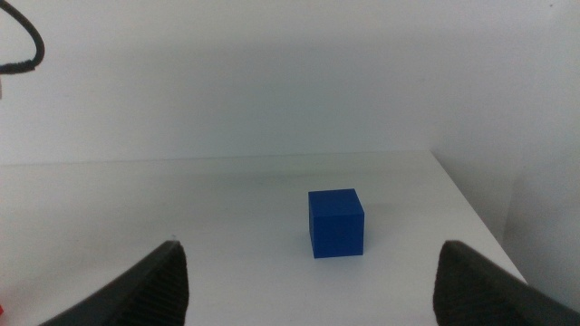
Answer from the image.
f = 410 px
[INFO] the blue cube at pixel (335, 223) left or right of hand: right
[INFO] tool tip to the blue cube at pixel (335, 223) along axis: 9.8 in
